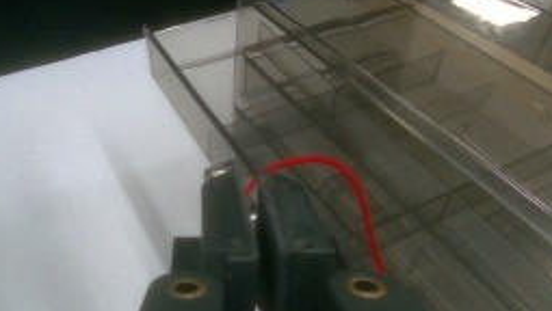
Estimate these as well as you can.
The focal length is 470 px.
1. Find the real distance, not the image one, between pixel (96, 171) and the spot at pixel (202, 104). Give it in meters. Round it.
0.14
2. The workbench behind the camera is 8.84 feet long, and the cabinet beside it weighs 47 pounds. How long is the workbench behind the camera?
The workbench behind the camera is 8.84 feet long.
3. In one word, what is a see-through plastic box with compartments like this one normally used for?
Storage
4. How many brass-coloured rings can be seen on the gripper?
Two brass-coloured rings
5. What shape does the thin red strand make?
It bends into a curved arch.
